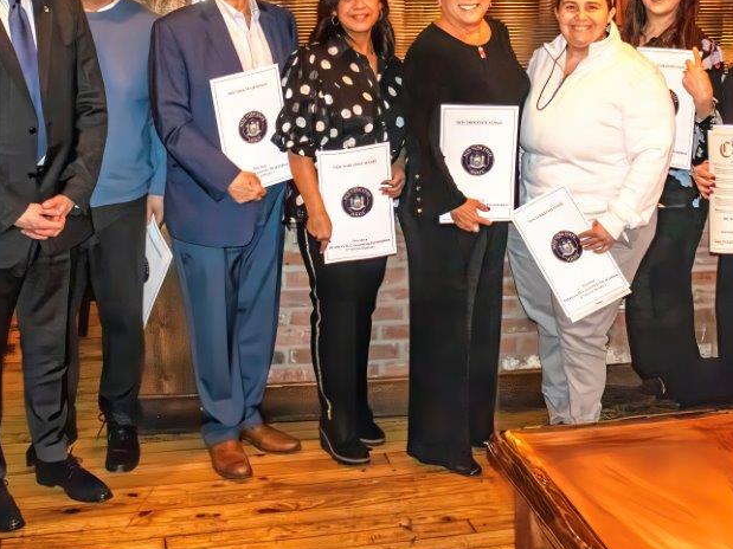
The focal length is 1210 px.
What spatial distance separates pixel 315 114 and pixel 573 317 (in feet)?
3.43

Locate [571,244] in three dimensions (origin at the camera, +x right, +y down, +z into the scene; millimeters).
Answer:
(643, -95, 3788)

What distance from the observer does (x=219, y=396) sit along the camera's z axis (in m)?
4.23

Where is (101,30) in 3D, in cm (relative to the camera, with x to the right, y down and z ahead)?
(-88, -81, 396)

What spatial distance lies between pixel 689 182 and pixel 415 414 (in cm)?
122

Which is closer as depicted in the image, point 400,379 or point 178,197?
point 178,197

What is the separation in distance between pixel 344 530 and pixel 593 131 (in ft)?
4.74

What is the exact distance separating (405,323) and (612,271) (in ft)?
3.59

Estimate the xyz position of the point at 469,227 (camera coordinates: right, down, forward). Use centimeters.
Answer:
(33, -15, 391)

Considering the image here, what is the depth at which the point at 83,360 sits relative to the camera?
5.83m

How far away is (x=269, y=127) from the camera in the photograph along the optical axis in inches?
155

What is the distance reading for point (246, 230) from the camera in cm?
403

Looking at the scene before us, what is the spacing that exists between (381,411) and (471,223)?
3.74 ft

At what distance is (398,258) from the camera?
15.1 feet

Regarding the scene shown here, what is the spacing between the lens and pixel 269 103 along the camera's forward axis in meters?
3.93

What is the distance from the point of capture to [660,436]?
90.3 inches

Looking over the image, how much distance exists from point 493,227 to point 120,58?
1351 millimetres

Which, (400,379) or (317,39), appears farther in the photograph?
(400,379)

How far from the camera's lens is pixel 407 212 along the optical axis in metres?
4.02

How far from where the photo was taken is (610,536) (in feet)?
6.23
